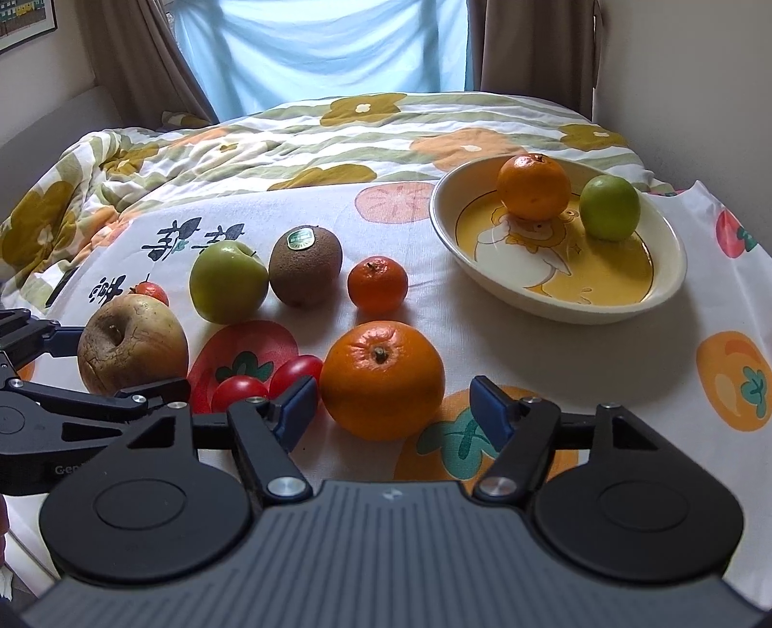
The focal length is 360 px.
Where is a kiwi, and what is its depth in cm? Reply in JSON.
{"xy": [307, 258], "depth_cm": 21.9}
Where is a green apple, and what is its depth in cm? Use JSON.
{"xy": [229, 278], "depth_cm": 20.5}
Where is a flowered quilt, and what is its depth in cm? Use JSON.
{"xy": [119, 175], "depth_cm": 86.3}
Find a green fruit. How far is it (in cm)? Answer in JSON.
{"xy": [609, 204], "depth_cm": 22.6}
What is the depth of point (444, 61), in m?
1.29
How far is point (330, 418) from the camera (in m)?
0.18
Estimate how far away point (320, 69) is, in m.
1.30
